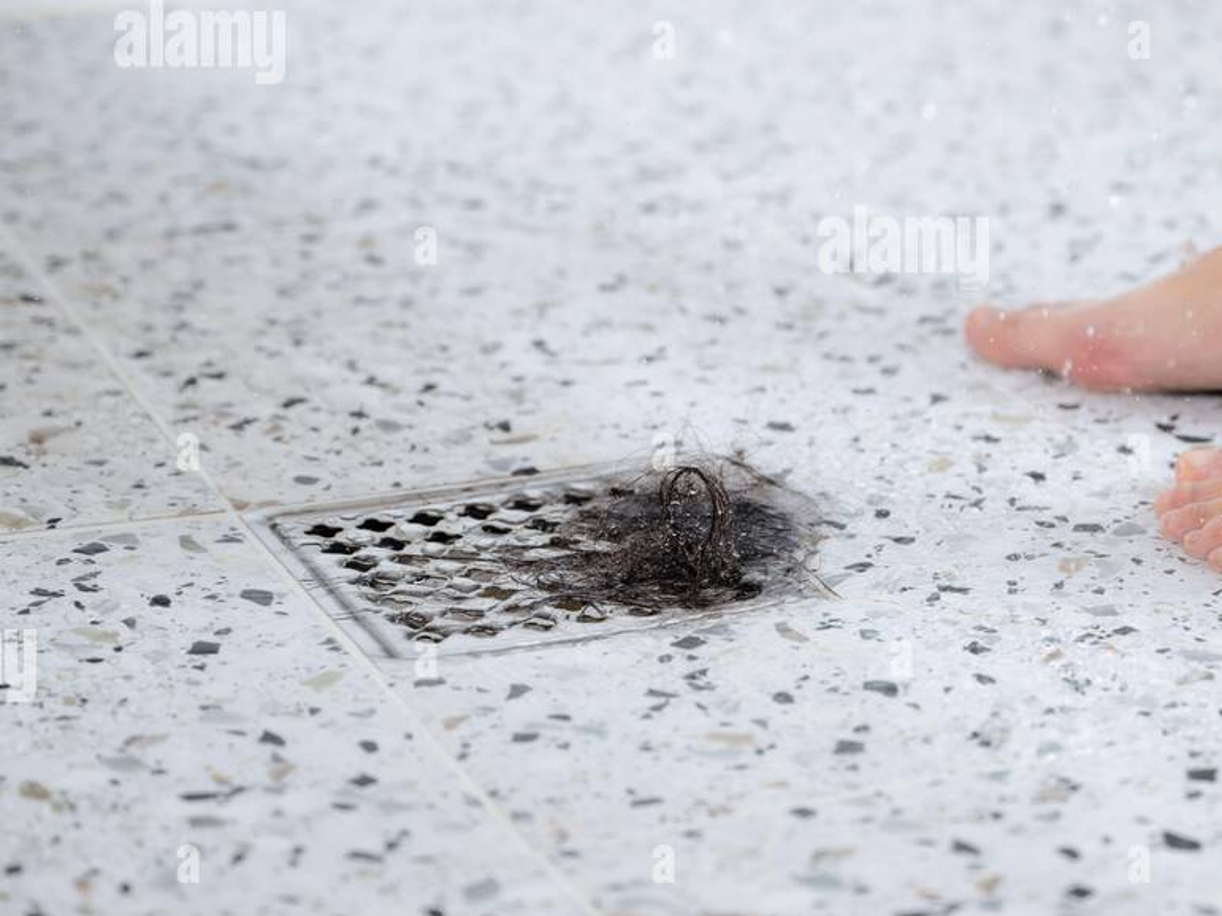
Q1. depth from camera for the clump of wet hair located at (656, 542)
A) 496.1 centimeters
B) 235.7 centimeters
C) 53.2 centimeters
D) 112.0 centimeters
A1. D) 112.0 centimeters

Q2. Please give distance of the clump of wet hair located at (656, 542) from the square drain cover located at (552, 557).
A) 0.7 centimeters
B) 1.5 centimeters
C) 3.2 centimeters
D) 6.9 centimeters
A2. C) 3.2 centimeters

